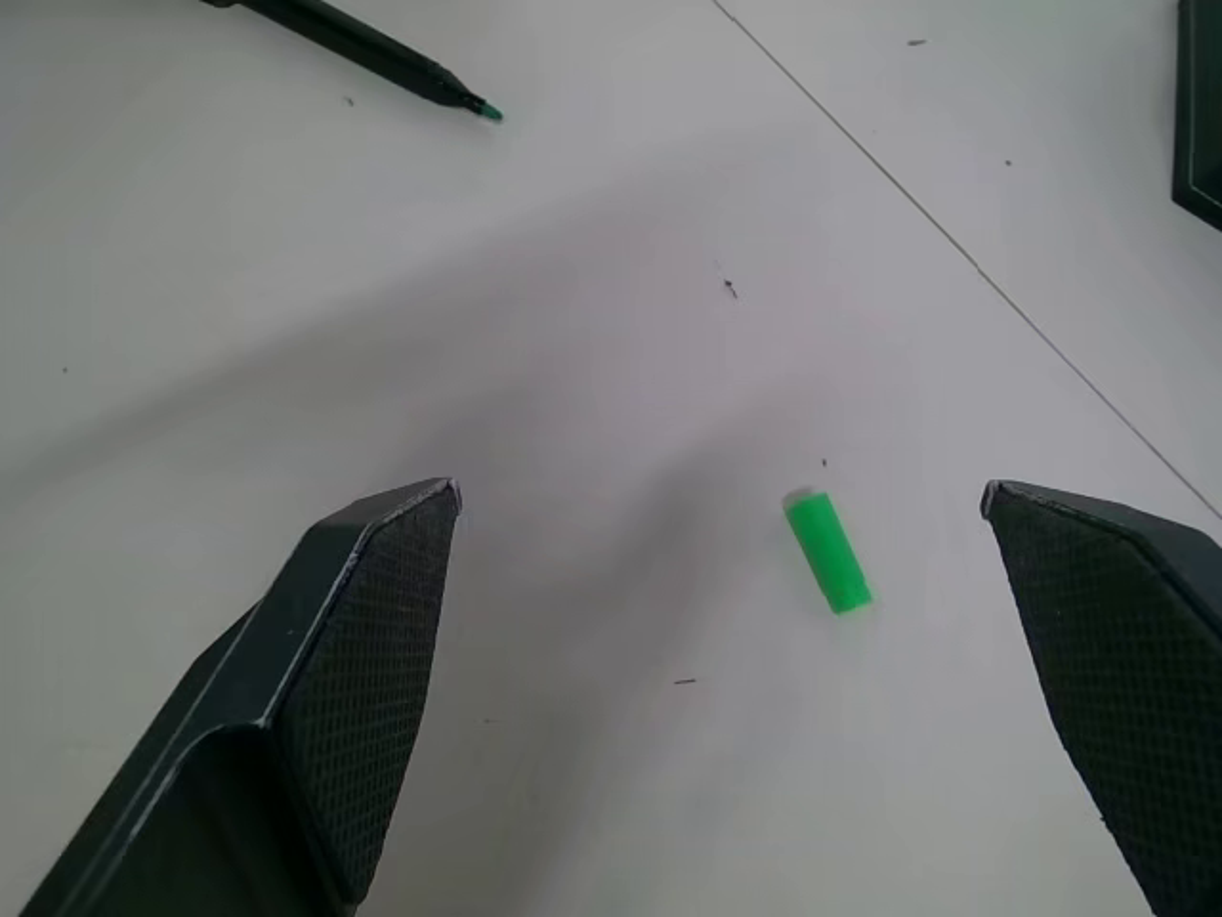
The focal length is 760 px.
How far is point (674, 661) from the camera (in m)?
0.188
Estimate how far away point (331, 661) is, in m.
0.064
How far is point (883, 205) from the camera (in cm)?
28.8
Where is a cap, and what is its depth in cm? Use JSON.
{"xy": [829, 553], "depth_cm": 20.7}
